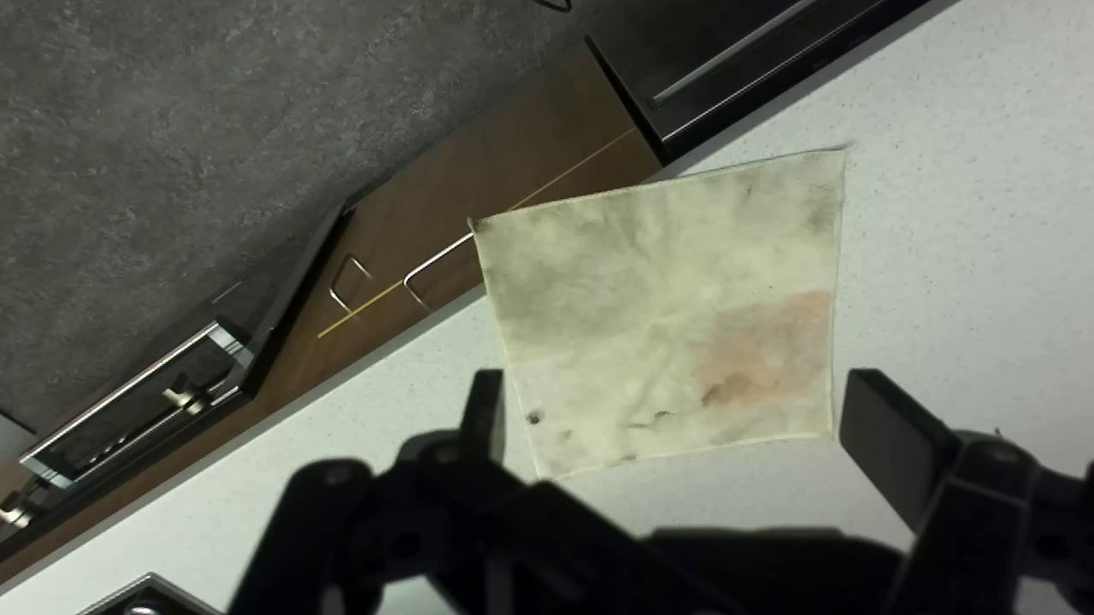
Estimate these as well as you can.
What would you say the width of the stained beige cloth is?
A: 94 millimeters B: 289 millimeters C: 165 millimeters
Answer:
B
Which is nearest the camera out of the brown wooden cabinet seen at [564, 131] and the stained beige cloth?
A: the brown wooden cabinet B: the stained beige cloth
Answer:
B
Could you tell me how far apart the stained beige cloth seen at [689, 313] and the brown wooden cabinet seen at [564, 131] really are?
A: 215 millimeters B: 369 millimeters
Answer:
B
